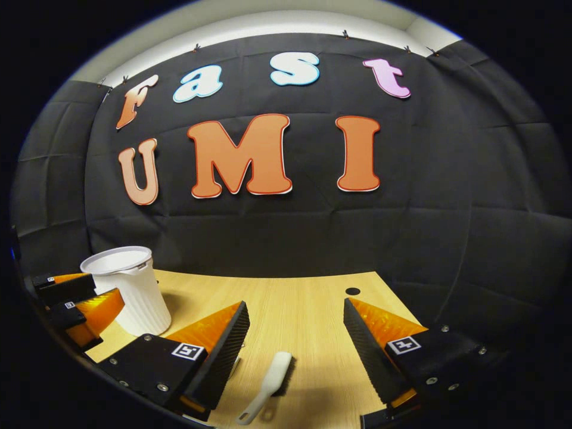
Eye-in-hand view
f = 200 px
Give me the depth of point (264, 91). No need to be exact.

About 53 centimetres

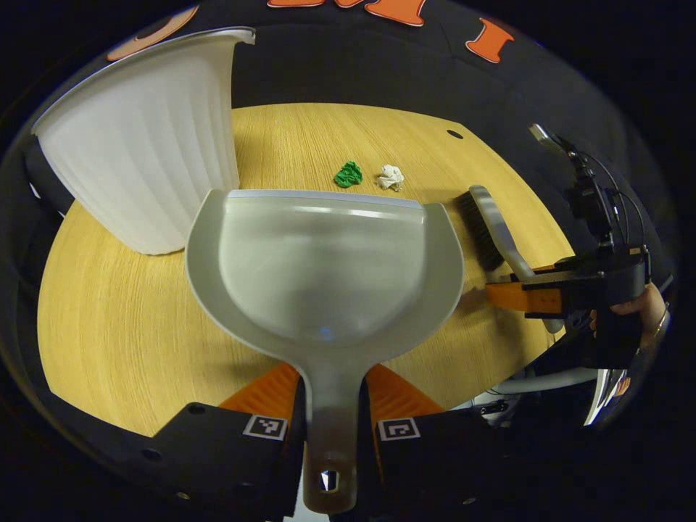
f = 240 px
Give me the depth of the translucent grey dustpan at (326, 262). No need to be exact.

About 17 centimetres

